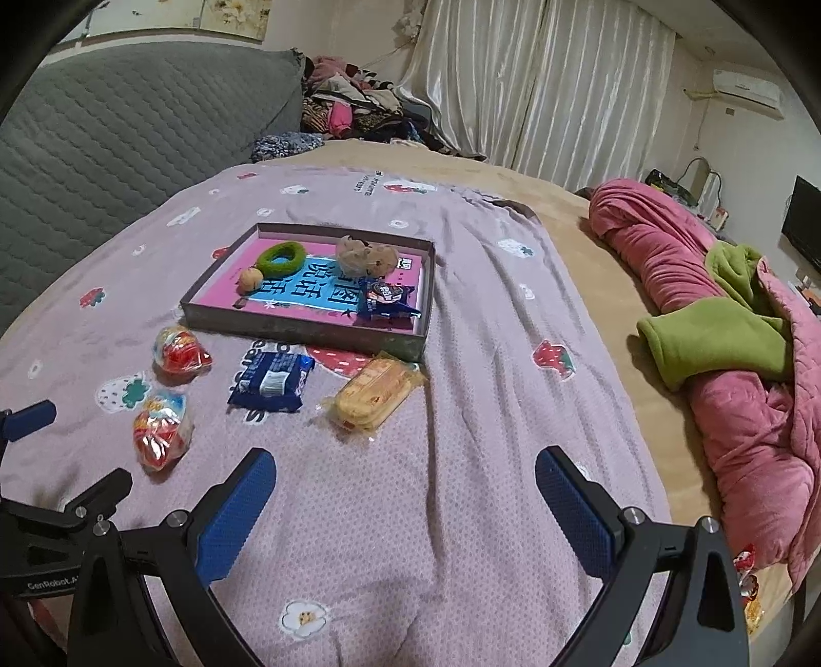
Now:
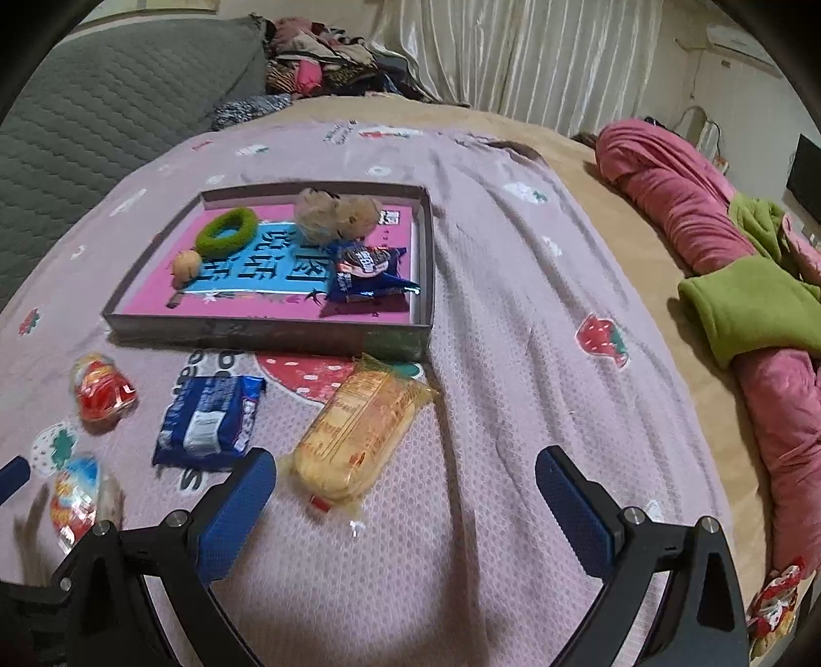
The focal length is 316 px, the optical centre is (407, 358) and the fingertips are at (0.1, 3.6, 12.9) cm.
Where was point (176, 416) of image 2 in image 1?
[252, 373]
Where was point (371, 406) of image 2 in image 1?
[384, 375]
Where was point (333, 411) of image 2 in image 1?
[361, 377]
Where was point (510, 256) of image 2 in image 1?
[491, 297]
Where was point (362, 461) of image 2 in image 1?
[377, 401]
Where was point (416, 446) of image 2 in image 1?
[410, 407]
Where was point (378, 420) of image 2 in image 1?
[388, 383]
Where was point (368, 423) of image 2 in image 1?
[382, 383]
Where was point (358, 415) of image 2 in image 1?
[377, 379]
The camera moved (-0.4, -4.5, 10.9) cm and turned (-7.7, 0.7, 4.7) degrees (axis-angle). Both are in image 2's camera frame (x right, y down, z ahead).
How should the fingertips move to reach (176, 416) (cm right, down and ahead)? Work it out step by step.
In image 1: (252, 373)
Lens distortion: too large to triangulate
Depth ≈ 14.8 cm
Right of the camera ≈ -13.6 cm
Down from the camera ≈ 3.4 cm
From the fingertips = (right, down, depth) - fingertips = (-13.6, 3.4, 14.8) - (0.1, 3.6, 12.9) = (-13.7, -0.2, 1.9) cm
Between the fingers? no
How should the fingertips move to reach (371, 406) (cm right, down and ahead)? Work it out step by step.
In image 1: (384, 375)
Lens distortion: small
With the camera's turn undone = (384, 375) rotated by (7.7, -0.7, -4.7) degrees = (380, 334)
Parallax in y = 334 - 406 = -72 px
Pixels from centre = 334 - 358 = -24 px
Depth = (focal length · move down - pixels from centre · move ahead) / parallax = (316 · (-4.5) - (-24) · 10.9) / (-72) = (-1422 - (-261.6)) / (-72) = -1160.4 / (-72) = 16.1 cm
Right of the camera = (x - centre x) · depth / focal length = (371 - 407) · 16.1 / 316 = -1.8 cm
Down from the camera = (y - centre y) · depth / focal length = (406 - 358) · 16.1 / 316 = 2.4 cm
From the fingertips = (right, down, depth) - fingertips = (-1.8, 2.4, 16.1) - (0.1, 3.6, 12.9) = (-1.9, -1.2, 3.2) cm
Between the fingers? no
